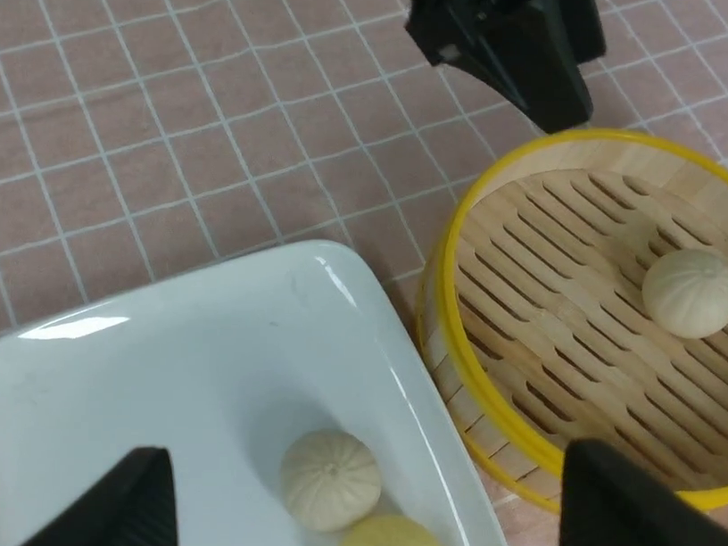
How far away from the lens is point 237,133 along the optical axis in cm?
53.3

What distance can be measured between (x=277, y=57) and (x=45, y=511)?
1.093 ft

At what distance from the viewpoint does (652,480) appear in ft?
0.34

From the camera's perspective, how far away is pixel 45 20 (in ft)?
1.80

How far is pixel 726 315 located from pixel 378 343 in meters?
0.20

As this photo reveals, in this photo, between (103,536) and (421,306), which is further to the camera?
(421,306)

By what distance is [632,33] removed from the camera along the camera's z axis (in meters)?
0.64

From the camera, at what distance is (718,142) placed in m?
0.60

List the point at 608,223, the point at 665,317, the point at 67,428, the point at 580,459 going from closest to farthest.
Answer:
the point at 580,459 → the point at 67,428 → the point at 665,317 → the point at 608,223

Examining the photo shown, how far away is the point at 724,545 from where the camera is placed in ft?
0.28

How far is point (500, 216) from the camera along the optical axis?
50.5 cm

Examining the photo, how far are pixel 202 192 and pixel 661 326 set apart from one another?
0.29 metres

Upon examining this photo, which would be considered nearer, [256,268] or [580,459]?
[580,459]

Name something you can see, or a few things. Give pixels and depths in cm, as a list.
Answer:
- steamer basket (459, 350): 41.9 cm
- white plate (148, 377): 44.5 cm

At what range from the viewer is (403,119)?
1.842 feet

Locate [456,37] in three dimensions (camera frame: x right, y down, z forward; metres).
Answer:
(0.036, -0.092, 0.323)

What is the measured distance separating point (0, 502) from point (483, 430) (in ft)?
0.82

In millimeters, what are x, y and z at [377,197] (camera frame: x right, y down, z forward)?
(9, -49, 528)
